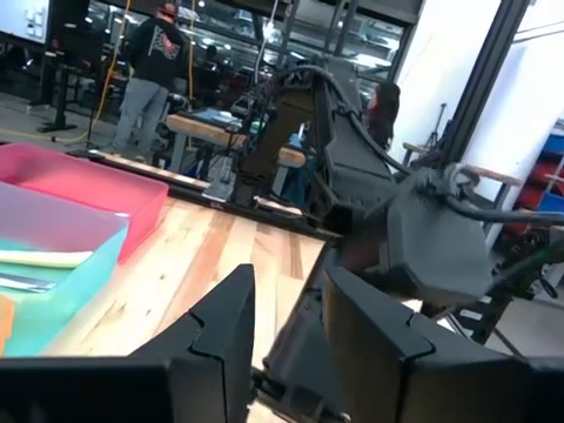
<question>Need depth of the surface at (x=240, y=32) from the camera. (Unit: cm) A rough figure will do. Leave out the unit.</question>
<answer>408</answer>
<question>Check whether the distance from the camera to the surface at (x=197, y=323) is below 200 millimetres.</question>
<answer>yes</answer>
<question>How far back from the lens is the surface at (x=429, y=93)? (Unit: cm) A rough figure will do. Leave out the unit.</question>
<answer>439</answer>
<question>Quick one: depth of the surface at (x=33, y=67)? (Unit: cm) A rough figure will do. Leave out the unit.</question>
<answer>410</answer>
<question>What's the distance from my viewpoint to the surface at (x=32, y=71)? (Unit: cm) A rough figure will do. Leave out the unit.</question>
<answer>412</answer>
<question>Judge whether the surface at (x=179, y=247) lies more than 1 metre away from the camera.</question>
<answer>no</answer>
